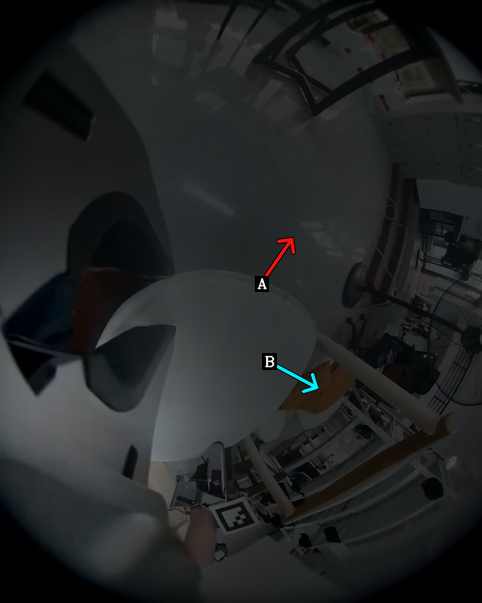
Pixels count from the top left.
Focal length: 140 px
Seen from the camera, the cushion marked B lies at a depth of 695 mm.
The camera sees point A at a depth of 656 mm.
